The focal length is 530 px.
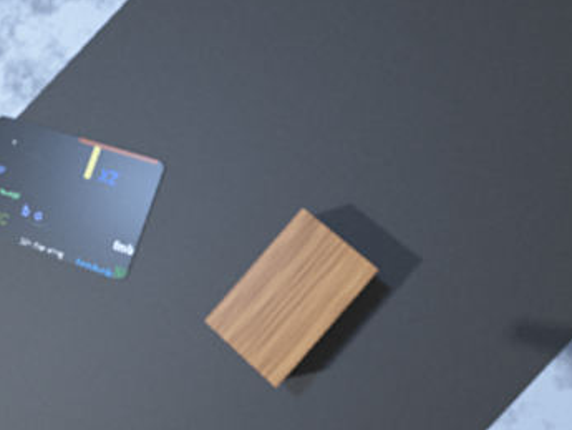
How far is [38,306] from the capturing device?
8.58 inches

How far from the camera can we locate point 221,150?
0.745 ft

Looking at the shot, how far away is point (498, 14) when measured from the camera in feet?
0.761

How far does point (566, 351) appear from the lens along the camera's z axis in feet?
0.676

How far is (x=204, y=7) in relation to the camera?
9.47 inches

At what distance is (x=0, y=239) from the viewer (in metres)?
0.225

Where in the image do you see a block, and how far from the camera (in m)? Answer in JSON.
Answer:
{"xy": [290, 296], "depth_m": 0.193}

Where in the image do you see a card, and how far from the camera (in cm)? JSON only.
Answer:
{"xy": [62, 195], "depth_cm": 22.6}

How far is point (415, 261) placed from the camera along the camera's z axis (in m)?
0.214

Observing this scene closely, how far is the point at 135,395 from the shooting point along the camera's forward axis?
0.686 ft
